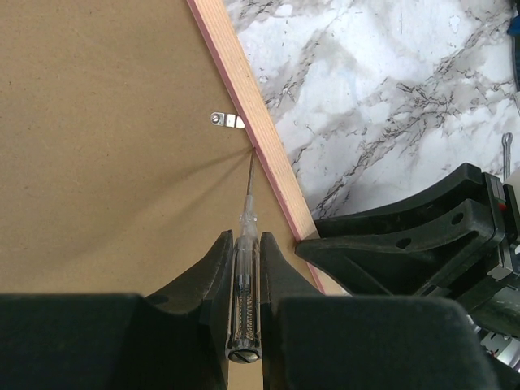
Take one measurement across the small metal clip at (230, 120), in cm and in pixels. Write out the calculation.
Actual size ~ 2.1 cm
Endpoints: (210, 117), (243, 122)
Size in the image = sqrt((243 - 210)**2 + (122 - 117)**2) = 33 px
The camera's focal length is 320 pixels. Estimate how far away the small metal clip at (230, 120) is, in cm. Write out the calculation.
Distance from the camera = focal length * actual size / size in the image = 320 * 2.1 / 33 = 20.4 cm
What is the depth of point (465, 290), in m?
0.17
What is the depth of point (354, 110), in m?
0.26
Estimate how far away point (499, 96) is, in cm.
34.2
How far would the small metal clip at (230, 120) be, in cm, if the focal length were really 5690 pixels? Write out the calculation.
Distance from the camera = focal length * actual size / size in the image = 5690 * 2.1 / 33 = 362.1 cm
